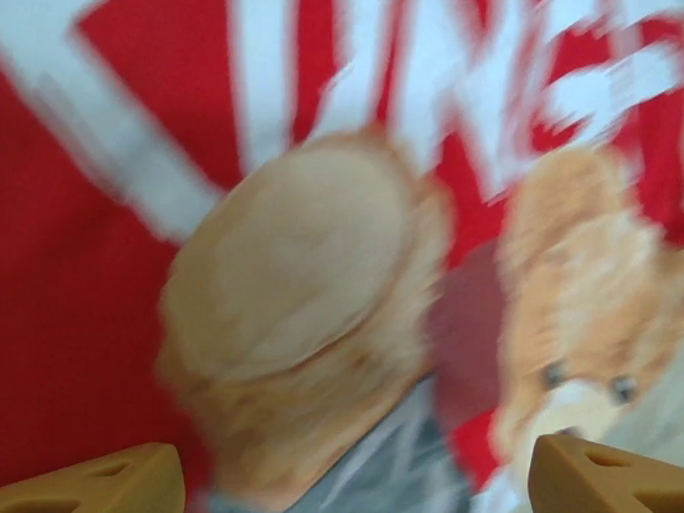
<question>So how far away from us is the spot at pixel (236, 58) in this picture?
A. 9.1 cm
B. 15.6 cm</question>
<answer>A</answer>
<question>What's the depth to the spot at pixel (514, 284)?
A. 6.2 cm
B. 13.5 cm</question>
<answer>B</answer>
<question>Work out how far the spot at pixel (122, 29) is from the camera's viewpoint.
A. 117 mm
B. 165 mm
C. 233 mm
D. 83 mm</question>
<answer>D</answer>
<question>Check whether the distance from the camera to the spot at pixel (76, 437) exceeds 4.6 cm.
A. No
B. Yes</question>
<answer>B</answer>
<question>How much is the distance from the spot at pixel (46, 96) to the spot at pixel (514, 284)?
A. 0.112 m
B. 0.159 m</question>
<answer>A</answer>
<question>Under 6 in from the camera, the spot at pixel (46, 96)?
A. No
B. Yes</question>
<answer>B</answer>
